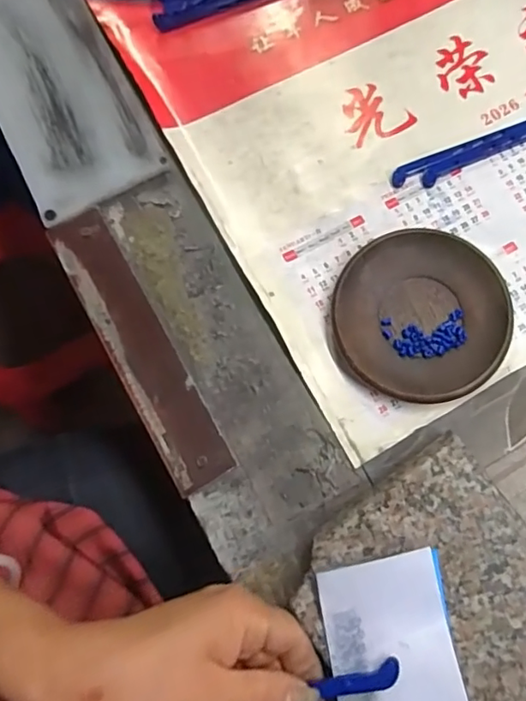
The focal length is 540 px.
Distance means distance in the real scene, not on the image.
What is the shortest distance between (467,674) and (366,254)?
0.824 feet

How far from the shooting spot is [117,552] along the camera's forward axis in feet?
1.379

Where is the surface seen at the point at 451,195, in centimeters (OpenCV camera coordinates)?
(13.8, -11.1, 36.8)

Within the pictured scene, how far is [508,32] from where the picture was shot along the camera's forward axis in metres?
0.392

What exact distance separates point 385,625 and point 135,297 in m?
0.256

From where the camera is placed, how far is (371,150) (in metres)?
0.388

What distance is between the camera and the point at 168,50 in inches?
17.44

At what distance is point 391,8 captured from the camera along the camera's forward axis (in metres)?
0.418

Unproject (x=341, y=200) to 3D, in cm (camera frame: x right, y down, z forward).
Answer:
(5.9, -10.7, 38.0)

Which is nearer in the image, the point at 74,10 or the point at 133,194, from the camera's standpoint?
the point at 133,194

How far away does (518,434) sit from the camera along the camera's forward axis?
32.0cm

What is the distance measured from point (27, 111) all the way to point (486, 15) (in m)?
0.356

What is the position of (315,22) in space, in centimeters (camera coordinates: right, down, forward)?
(4.6, -25.9, 42.3)

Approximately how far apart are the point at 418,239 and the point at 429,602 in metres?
0.222

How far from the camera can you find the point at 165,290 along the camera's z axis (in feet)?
1.271

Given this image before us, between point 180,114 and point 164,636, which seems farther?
point 180,114

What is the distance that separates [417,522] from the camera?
29.7cm

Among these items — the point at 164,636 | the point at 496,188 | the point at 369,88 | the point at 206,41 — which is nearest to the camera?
the point at 164,636

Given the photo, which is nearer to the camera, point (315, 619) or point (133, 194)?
point (315, 619)

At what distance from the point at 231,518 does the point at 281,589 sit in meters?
0.051

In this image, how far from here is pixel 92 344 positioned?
93.8cm

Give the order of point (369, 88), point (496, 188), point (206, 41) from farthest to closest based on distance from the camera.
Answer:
point (206, 41) > point (369, 88) > point (496, 188)

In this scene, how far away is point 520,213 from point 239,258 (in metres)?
0.200
